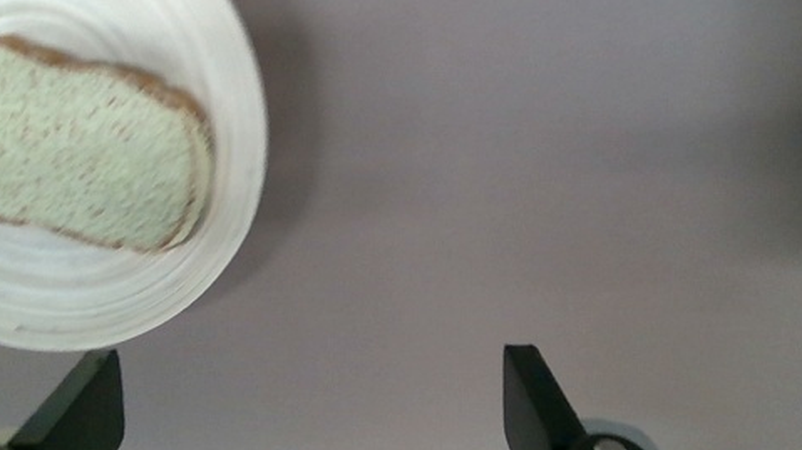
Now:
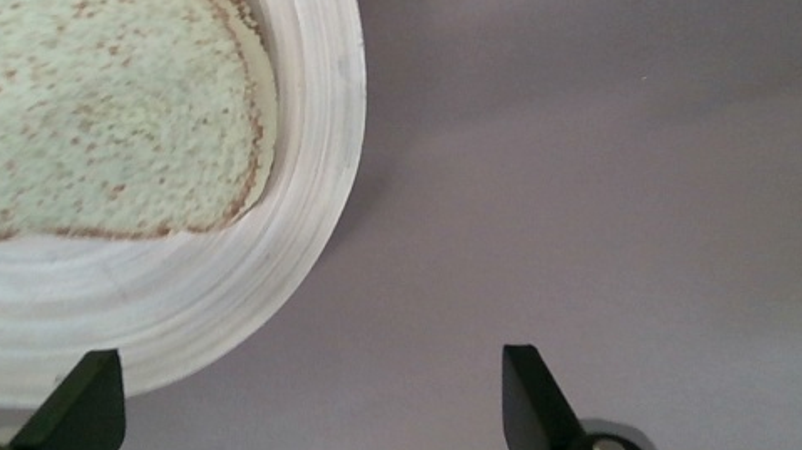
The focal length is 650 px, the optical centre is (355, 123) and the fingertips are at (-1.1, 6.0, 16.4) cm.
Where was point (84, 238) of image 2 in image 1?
[67, 237]
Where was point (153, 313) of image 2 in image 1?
[94, 299]
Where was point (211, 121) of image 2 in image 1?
[165, 186]
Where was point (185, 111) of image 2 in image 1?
[151, 176]
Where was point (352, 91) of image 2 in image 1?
[252, 190]
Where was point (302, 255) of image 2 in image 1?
[196, 285]
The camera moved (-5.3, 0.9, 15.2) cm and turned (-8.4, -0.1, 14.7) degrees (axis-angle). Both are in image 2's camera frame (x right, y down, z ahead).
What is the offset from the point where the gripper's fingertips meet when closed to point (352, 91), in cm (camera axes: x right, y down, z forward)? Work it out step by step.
Match in image 1: (252, 190)
Lens distortion: small
Corrected for the turn = (252, 190) rotated by (8.4, 0.1, -14.7) degrees = (262, 119)
Parallax in x = 262 − 352 = -90 px
Pixels from centre = 262 − 355 = -93 px
Depth = (focal length × move right − pixels from centre × move ahead) / parallax = (650 × (-5.3) − (-93) × 15.2) / (-90) = (-3445 − (-1413.6)) / (-90) = -2031.4 / (-90) = 22.6 cm
Right of the camera = (x − centre x) × depth / focal length = (352 − 355) × 22.6 / 650 = -0.1 cm
Down from the camera = (y − centre y) × depth / focal length = (91 − 123) × 22.6 / 650 = -1.1 cm
From the fingertips = (right, down, depth) − fingertips = (-0.1, -1.1, 22.6) − (-1.1, 6.0, 16.4) = (1.0, -7.1, 6.2) cm
Is that point where the fingertips would close? no
